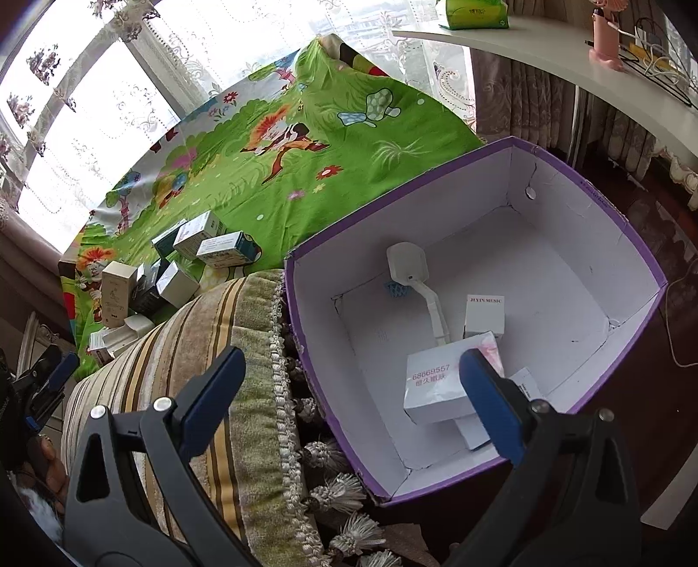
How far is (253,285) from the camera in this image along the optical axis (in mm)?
230

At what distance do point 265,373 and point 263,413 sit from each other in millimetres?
30

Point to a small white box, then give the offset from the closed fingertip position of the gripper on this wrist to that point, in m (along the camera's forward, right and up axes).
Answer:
(484, 315), offset (0.109, 0.127, -0.007)

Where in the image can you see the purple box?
(619, 217)

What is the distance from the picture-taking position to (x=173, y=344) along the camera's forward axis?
0.168 metres

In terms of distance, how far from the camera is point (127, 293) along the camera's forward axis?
0.290 m

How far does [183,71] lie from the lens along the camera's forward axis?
47.8 cm

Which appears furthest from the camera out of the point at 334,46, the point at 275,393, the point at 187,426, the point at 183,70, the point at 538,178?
the point at 183,70

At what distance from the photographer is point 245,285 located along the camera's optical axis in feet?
0.758

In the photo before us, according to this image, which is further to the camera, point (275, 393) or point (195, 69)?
point (195, 69)

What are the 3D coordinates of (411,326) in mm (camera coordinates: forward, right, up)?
(292, 65, -62)

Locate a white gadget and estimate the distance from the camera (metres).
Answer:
[408,264], 0.281 metres

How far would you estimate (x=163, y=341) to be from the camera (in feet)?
0.575

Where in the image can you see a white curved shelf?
[545,57]

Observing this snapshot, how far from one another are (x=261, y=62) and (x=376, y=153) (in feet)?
1.873

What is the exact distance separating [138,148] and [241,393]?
0.851m

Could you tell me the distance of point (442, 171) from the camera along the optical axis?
25.8 cm

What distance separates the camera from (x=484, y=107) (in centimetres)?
75.0

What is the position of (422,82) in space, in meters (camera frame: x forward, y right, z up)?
(0.679, 0.218, 0.599)

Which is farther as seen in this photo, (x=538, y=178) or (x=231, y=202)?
(x=231, y=202)

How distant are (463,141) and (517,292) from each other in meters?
0.189

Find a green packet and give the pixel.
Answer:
(475, 13)
